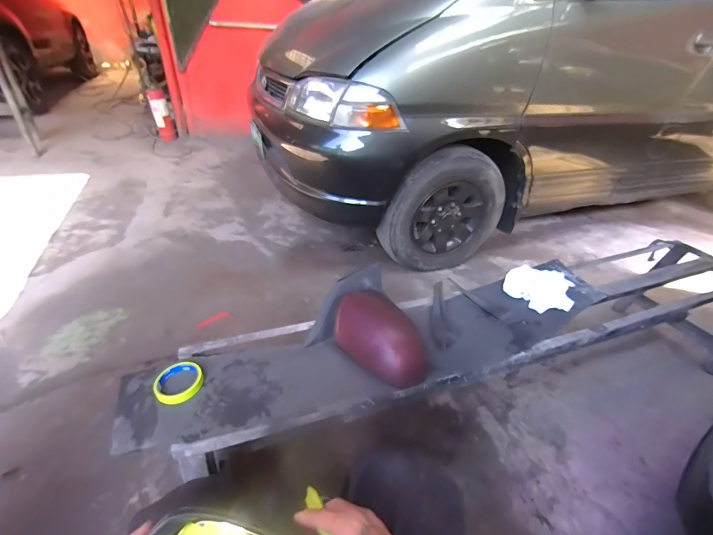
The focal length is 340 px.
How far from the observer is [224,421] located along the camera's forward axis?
652mm

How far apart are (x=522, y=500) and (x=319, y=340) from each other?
655 millimetres

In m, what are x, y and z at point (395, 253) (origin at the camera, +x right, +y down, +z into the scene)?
(0.182, -0.067, 1.588)

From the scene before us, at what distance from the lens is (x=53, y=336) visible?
1250mm

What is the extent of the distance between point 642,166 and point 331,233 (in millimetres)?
1699

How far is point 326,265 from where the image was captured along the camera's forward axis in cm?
176.4

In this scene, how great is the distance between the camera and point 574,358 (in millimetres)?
1145

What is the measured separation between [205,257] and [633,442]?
1860 mm

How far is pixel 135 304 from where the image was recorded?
1489 mm

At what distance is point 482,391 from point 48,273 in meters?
1.840

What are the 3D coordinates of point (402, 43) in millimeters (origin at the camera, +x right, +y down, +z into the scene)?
(162, -794, 1214)

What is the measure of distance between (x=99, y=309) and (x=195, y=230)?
656mm

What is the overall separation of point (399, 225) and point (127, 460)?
1.220 m

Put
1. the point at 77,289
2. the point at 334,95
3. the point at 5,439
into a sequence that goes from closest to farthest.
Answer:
the point at 5,439 < the point at 334,95 < the point at 77,289

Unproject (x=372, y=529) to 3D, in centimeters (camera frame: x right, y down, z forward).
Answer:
(1.7, 27.8, 36.4)

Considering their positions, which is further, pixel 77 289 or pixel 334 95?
pixel 77 289

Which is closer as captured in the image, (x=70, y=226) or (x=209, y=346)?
(x=209, y=346)

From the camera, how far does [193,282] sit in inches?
64.81

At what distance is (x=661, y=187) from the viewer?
6.385 ft

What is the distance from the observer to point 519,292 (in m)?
0.970

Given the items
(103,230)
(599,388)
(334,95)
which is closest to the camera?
(599,388)

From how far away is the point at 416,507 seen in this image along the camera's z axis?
0.451 m

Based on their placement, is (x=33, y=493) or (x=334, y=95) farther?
(x=334, y=95)
